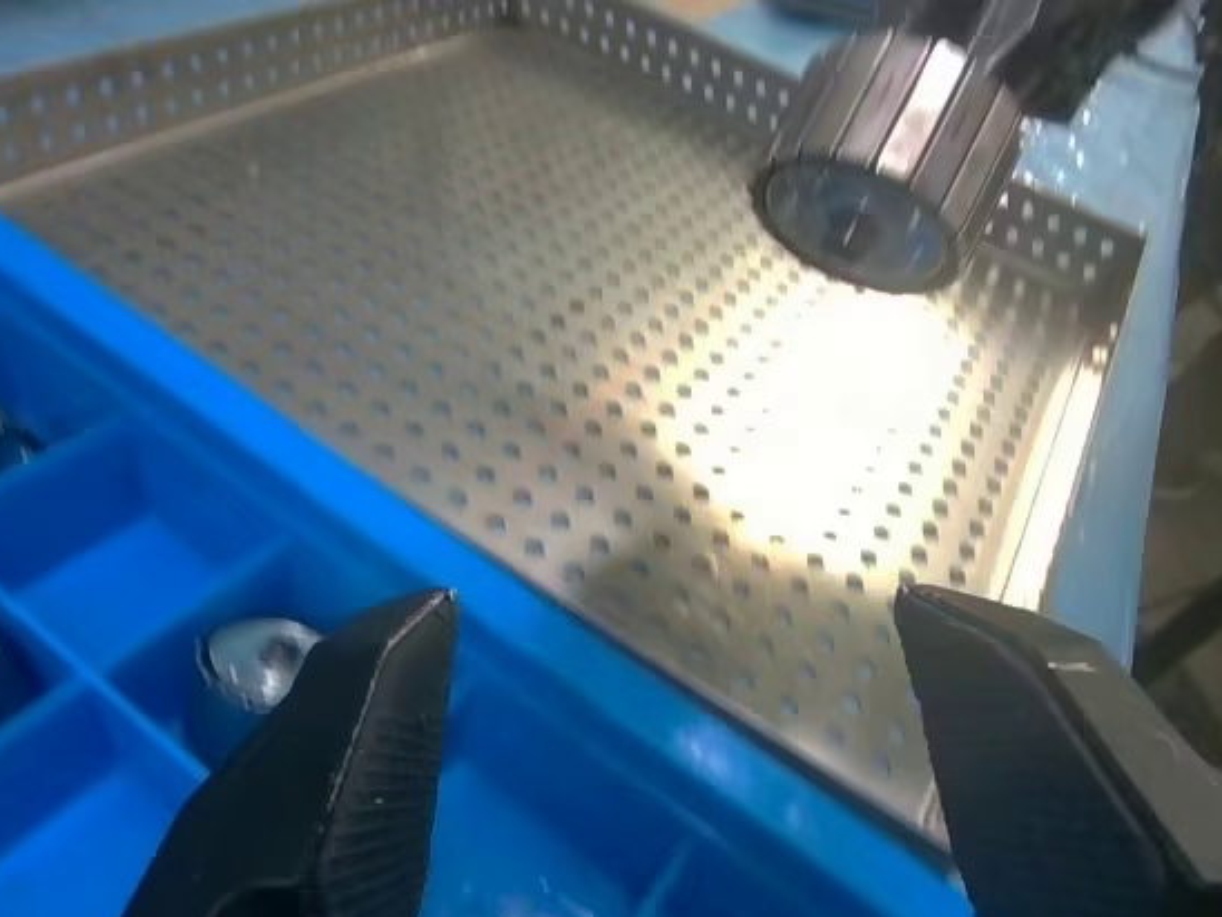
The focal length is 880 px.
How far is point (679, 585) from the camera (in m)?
0.27
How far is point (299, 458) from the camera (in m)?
0.20
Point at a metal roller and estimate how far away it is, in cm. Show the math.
Pixel: (888, 166)
Opposite edges: (790, 108), (991, 209)
Apparent span = sqrt((991 - 790)^2 + (209 - 108)^2) = 225 px
Actual span: about 4.0 cm
Depth = focal length * actual span / apparent span = 880 * 4.0 / 225 = 15.6 cm
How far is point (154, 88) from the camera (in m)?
0.36
